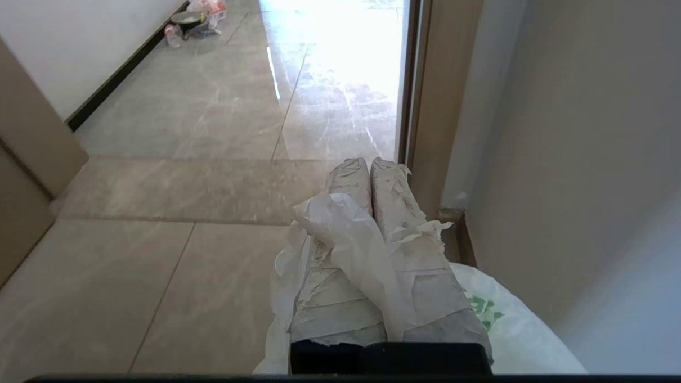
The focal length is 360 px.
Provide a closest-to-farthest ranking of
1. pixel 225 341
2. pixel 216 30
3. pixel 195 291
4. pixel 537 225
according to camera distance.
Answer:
1. pixel 537 225
2. pixel 225 341
3. pixel 195 291
4. pixel 216 30

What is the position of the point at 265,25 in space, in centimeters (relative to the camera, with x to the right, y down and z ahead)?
(-39.5, -87.5, 189.4)

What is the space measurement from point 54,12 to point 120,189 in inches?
27.92

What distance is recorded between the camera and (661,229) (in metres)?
0.290

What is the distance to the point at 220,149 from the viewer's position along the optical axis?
118.9 centimetres

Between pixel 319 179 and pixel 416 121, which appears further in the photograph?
pixel 319 179

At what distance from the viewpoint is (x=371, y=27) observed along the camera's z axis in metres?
1.799

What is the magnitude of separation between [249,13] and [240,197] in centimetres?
143.2

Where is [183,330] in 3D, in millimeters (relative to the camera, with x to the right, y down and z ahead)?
(-338, 299, 768)

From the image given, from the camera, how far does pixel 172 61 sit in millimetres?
1658

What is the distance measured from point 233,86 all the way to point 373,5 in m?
1.013

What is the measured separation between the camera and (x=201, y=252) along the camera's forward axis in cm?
90.6

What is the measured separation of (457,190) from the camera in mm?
820

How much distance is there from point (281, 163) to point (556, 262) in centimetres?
83.3

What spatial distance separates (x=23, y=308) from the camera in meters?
0.821

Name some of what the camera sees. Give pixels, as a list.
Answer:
- trash bag (516,330)

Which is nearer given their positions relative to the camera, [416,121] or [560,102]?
[560,102]

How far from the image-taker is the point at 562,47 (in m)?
0.437
